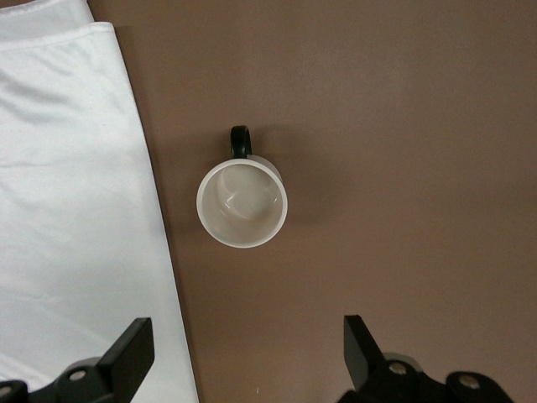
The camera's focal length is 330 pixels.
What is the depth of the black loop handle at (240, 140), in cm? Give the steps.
Physical size ≈ 3.5 cm
Endpoints: (239, 126), (242, 158)
Apparent size = √((242 - 239)² + (158 - 126)²) = 32 px
Distance from the camera = focal length · physical size / apparent size = 330 · 3.5 / 32 = 36.1 cm
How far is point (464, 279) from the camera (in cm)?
44.1
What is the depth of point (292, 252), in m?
0.44
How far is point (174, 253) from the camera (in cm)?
44.7
